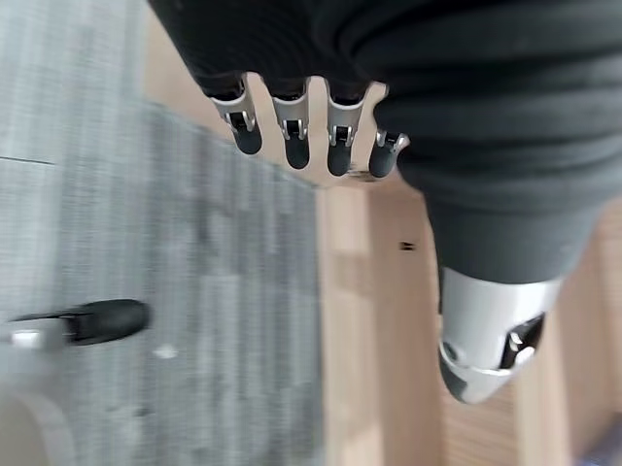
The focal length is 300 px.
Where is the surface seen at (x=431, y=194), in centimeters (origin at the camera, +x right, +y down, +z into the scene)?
(2.7, -1.3, 7.1)

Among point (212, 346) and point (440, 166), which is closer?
point (440, 166)

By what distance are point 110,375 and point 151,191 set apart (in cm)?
32.4

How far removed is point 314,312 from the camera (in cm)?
72.9

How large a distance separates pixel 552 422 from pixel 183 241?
2.087 ft

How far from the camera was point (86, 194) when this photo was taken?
51.5 cm

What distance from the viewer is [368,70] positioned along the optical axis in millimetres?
63

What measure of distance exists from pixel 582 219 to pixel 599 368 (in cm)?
61.9

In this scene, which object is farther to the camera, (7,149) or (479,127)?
(7,149)

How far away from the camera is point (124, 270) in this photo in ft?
1.737

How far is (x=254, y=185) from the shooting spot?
0.684 m

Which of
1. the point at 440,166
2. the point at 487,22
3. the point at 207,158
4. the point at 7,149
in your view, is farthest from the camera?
the point at 207,158

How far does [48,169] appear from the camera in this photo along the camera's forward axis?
491mm

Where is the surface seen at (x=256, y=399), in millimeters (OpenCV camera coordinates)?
(-127, 310, 626)

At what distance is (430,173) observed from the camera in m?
0.067

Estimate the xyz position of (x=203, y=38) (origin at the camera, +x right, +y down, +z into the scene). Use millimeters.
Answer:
(-26, -49, 71)

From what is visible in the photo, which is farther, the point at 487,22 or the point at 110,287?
the point at 110,287

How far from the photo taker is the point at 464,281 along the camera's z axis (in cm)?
7.6

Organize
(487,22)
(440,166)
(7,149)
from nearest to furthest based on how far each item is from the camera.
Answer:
(487,22), (440,166), (7,149)

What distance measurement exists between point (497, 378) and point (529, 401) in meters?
0.375

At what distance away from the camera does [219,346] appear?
599 mm

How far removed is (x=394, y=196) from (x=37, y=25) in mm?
780

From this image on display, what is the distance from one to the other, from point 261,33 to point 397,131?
0.037 m
